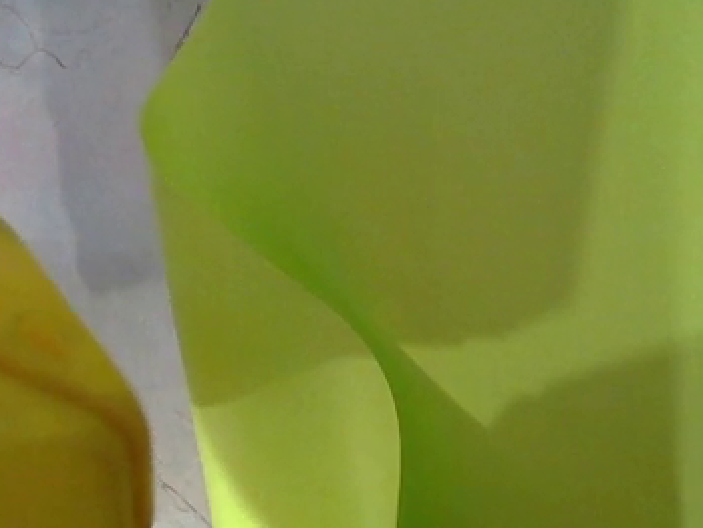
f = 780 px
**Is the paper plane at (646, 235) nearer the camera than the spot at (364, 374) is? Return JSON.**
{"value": true}

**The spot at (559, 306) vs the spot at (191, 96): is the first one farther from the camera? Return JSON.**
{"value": false}

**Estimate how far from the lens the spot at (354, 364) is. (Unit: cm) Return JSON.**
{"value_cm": 9.1}

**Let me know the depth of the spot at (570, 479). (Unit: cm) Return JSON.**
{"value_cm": 7.2}

